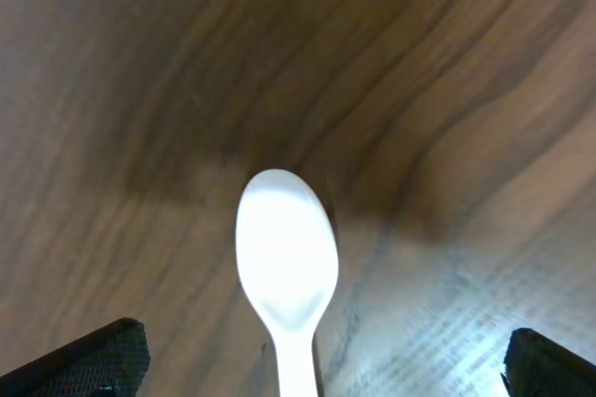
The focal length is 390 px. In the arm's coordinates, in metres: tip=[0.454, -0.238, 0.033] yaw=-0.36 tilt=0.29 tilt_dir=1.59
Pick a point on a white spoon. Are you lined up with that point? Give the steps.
White spoon: at (285, 237)
Going straight down, the gripper lands at: (335, 299)
Error right in the picture: about -0.017 m
Error up in the picture: about 0.022 m
Picture right, in the arm's axes = (cos(yaw), sin(yaw)) = (cos(-0.36), sin(-0.36)) = (0.936, -0.352)
Picture up, in the arm's axes = (-sin(yaw), cos(yaw)) = (0.352, 0.936)
Move = error right * picture right + error up * picture up = -0.017 * (0.936, -0.352) + 0.022 * (0.352, 0.936) = (-0.008, 0.027) m
Goal = tip + move = (0.454, -0.238) + (-0.008, 0.027) = (0.446, -0.211) m
Length of the move = sqrt((-0.008)^2 + 0.027^2) = 0.028 m
Lined up (within 0.02 m)? 0.028 >= 0.02, so no
